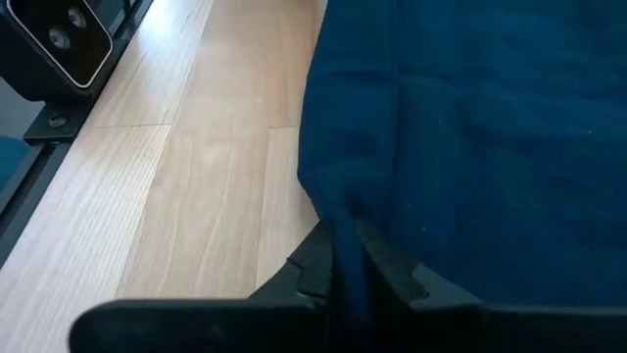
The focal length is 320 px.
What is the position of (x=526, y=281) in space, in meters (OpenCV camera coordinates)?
(0.063, 0.031, 0.094)

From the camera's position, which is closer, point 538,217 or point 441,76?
point 538,217

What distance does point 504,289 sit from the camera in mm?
93

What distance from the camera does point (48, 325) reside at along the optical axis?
0.269ft

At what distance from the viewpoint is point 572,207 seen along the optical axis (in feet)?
0.343

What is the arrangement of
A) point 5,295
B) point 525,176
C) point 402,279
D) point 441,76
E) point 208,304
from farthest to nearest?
point 441,76
point 525,176
point 5,295
point 402,279
point 208,304

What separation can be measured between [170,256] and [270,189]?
35mm

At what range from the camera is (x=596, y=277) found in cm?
9.3

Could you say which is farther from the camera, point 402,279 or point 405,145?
point 405,145

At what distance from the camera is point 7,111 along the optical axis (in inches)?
5.25

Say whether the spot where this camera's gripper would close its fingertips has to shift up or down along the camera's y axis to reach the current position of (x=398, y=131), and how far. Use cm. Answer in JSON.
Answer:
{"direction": "up", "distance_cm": 3.6}

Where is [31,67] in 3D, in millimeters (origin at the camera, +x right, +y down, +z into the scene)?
(-122, -47, 135)

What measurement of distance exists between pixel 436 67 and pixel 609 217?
83mm

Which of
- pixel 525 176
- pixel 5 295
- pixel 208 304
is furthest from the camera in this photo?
pixel 525 176

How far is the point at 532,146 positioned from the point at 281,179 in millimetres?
93

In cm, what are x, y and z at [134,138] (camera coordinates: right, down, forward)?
(-6.6, -1.4, 11.5)

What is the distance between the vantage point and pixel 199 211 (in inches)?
3.88

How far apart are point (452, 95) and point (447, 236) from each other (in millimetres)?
63

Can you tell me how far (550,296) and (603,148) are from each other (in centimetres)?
6.1

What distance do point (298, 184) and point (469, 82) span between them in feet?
0.289

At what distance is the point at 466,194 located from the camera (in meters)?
0.108

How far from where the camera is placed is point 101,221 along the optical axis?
0.320 ft

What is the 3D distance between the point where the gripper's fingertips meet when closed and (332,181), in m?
0.018

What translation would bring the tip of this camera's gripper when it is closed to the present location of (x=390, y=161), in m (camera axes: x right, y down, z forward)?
(0.016, -0.024, 0.005)

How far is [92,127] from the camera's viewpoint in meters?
0.118

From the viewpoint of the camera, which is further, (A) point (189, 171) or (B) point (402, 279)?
(A) point (189, 171)

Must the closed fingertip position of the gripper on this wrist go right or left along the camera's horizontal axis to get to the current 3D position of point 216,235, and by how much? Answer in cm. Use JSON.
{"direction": "left", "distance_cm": 4.0}
